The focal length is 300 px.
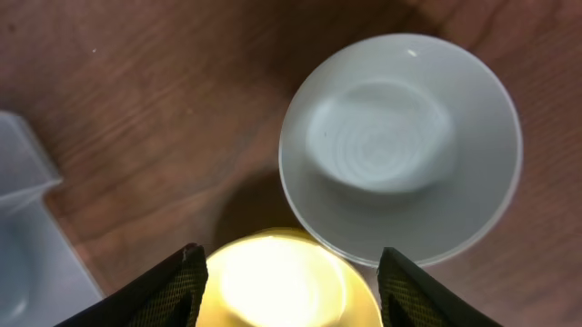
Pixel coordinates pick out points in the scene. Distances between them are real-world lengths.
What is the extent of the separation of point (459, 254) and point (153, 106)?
0.775 feet

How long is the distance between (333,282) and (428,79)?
0.492ft

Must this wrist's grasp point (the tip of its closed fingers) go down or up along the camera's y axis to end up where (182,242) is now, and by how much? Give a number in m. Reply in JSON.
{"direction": "down", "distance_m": 0.025}

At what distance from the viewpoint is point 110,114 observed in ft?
0.697

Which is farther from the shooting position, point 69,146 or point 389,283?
point 69,146

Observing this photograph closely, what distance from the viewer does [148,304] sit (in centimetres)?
6.2

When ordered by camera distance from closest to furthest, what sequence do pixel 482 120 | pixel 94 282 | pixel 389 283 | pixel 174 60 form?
1. pixel 389 283
2. pixel 482 120
3. pixel 174 60
4. pixel 94 282

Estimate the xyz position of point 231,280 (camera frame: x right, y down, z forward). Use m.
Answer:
(-0.041, 0.085, 0.211)

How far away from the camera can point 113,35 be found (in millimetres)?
206

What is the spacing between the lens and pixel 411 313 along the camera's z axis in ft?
0.233

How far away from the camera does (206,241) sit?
216 millimetres

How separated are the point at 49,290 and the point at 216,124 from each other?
0.618 feet

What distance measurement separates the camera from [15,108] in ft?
0.720

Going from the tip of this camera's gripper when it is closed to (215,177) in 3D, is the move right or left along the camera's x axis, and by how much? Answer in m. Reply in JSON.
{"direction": "left", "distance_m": 0.051}

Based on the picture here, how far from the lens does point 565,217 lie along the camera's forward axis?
0.190 m

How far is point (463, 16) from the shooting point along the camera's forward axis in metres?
0.183

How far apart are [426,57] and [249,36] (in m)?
0.113

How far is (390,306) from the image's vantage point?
85mm

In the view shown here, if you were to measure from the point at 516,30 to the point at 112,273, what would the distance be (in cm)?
32.8

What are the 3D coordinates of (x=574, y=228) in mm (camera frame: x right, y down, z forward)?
(186, 43, 190)

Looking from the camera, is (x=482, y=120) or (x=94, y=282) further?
(x=94, y=282)

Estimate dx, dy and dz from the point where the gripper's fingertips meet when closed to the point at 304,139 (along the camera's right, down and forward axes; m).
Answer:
(0.011, -0.050, 0.105)

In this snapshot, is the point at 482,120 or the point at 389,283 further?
the point at 482,120

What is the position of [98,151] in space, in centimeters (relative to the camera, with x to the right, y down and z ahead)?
(-14.0, -0.8, 21.7)

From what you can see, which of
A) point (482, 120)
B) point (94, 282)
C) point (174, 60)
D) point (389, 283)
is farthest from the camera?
point (94, 282)

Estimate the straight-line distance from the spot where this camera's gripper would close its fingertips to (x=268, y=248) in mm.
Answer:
117

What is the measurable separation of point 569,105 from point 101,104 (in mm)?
313
